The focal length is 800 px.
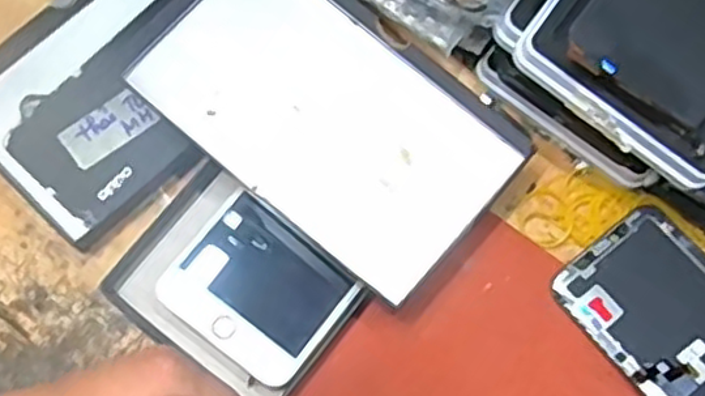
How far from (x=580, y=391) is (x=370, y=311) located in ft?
0.333

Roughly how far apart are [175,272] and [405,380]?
0.116 metres

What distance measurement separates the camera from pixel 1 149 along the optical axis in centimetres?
39.2

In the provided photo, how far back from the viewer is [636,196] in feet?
1.286

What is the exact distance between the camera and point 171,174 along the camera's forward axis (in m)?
0.386

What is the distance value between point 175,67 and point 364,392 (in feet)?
0.587

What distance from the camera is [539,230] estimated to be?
0.391 meters

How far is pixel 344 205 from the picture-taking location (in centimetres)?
37.3

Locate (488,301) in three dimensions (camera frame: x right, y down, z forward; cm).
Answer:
(6.4, 4.9, 37.6)

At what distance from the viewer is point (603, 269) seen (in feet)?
1.245

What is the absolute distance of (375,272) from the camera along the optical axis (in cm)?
35.6

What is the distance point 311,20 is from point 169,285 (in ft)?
0.487

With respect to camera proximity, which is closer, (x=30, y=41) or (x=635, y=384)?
(x=635, y=384)

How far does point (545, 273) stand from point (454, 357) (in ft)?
0.194

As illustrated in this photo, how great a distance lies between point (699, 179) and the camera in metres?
0.340

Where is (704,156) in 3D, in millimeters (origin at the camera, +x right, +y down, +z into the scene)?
(146, -17, 337)

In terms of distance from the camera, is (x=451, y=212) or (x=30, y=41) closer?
(x=451, y=212)

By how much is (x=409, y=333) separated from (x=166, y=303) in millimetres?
112

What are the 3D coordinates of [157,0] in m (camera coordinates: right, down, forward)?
(-0.100, -0.101, 0.416)

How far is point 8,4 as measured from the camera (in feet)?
1.369
